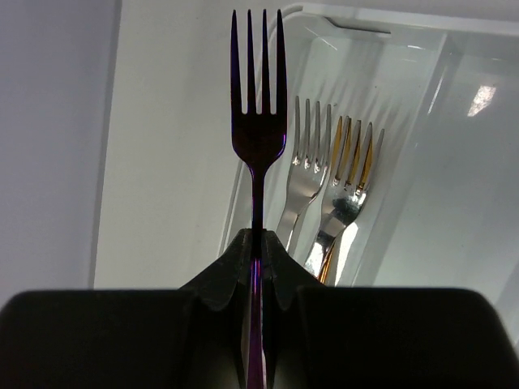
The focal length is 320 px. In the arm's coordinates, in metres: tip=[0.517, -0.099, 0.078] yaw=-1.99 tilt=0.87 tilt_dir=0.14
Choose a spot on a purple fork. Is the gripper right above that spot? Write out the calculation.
Purple fork: at (258, 122)
Going straight down, the gripper lands at: (312, 213)
Error right in the picture ≈ 0.003 m
Error up in the picture ≈ 0.052 m
Picture right, in the arm's axes = (cos(yaw), sin(yaw)) = (cos(-1.99), sin(-1.99)) = (-0.407, -0.913)
Picture up, in the arm's axes = (-sin(yaw), cos(yaw)) = (0.913, -0.407)
Move = error right · picture right + error up · picture up = 0.003 · (-0.407, -0.913) + 0.052 · (0.913, -0.407) = (0.046, -0.024) m
New position = tip + move = (0.517, -0.099) + (0.046, -0.024) = (0.563, -0.123) m
Length of the move = √(0.046² + (-0.024)²) = 0.052 m
Lined up (within 0.02 m)? 0.052 ≥ 0.02, so no
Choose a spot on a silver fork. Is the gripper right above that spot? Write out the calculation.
Silver fork: at (307, 174)
Going straight down, the gripper lands at: (312, 213)
Error right in the picture ≈ -0.003 m
Error up in the picture ≈ 0.025 m
Picture right, in the arm's axes = (cos(yaw), sin(yaw)) = (cos(-1.99), sin(-1.99)) = (-0.407, -0.913)
Picture up, in the arm's axes = (-sin(yaw), cos(yaw)) = (0.913, -0.407)
Move = error right · picture right + error up · picture up = -0.003 · (-0.407, -0.913) + 0.025 · (0.913, -0.407) = (0.024, -0.007) m
New position = tip + move = (0.517, -0.099) + (0.024, -0.007) = (0.541, -0.106) m
Length of the move = √(0.024² + (-0.007)²) = 0.025 m
Lined up (within 0.02 m)? 0.025 ≥ 0.02, so no
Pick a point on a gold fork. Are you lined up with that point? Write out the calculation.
Gold fork: at (350, 170)
Going straight down, the gripper lands at: (312, 213)
Error right in the picture ≈ 0.023 m
Error up in the picture ≈ 0.028 m
Picture right, in the arm's axes = (cos(yaw), sin(yaw)) = (cos(-1.99), sin(-1.99)) = (-0.407, -0.913)
Picture up, in the arm's axes = (-sin(yaw), cos(yaw)) = (0.913, -0.407)
Move = error right · picture right + error up · picture up = 0.023 · (-0.407, -0.913) + 0.028 · (0.913, -0.407) = (0.016, -0.032) m
New position = tip + move = (0.517, -0.099) + (0.016, -0.032) = (0.533, -0.131) m
Length of the move = √(0.016² + (-0.032)²) = 0.036 m
Lined up (within 0.02 m)? 0.036 ≥ 0.02, so no
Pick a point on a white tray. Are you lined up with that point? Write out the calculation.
White tray: at (357, 18)
Going straight down, the gripper lands at: (312, 213)
Error right in the picture ≈ 0.027 m
Error up in the picture ≈ 0.108 m
Picture right, in the arm's axes = (cos(yaw), sin(yaw)) = (cos(-1.99), sin(-1.99)) = (-0.407, -0.913)
Picture up, in the arm's axes = (-sin(yaw), cos(yaw)) = (0.913, -0.407)
Move = error right · picture right + error up · picture up = 0.027 · (-0.407, -0.913) + 0.108 · (0.913, -0.407) = (0.088, -0.069) m
New position = tip + move = (0.517, -0.099) + (0.088, -0.069) = (0.605, -0.168) m
Length of the move = √(0.088² + (-0.069)²) = 0.112 m
Lined up (within 0.02 m)? 0.112 ≥ 0.02, so no
